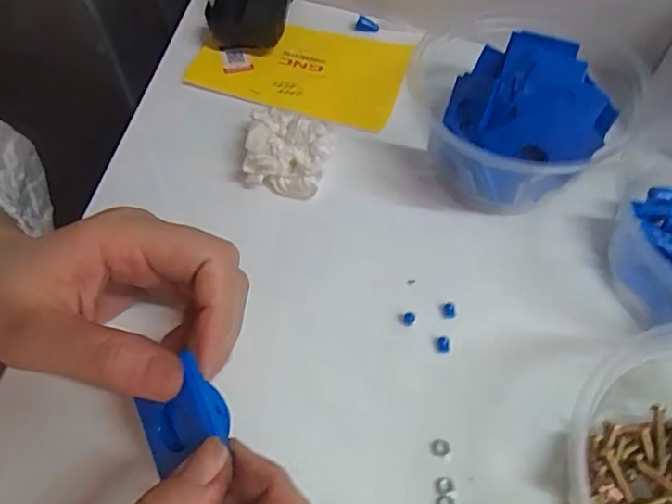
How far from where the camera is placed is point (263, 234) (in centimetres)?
30.3

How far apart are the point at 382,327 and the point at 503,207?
9.8 cm

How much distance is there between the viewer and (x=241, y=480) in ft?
0.581

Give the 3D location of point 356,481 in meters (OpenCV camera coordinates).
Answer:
(0.009, 0.099, 0.237)

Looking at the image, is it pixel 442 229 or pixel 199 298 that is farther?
pixel 442 229

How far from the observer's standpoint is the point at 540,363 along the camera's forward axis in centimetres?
26.3

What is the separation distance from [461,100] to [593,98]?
0.218 ft

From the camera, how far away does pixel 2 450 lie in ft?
0.782

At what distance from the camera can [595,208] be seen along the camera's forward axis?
1.025ft

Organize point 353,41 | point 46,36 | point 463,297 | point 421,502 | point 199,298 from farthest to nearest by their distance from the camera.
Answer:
1. point 46,36
2. point 353,41
3. point 463,297
4. point 421,502
5. point 199,298

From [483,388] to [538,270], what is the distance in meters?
0.071

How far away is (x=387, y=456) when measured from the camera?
0.801 feet

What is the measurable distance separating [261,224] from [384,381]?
0.359ft

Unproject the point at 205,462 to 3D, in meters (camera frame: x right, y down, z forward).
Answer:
(-0.042, 0.068, 0.174)

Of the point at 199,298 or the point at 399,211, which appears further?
the point at 399,211

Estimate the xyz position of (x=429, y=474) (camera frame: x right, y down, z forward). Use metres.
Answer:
(0.041, 0.097, 0.240)

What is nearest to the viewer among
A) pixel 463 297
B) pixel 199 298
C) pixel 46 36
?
pixel 199 298

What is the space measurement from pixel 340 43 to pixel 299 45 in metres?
0.028

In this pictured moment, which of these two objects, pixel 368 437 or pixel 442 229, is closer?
pixel 368 437

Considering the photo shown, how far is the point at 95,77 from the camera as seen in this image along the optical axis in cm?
49.2

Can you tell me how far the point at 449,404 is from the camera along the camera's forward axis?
0.255m

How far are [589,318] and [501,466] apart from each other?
87 mm

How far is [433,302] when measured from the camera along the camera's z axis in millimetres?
280
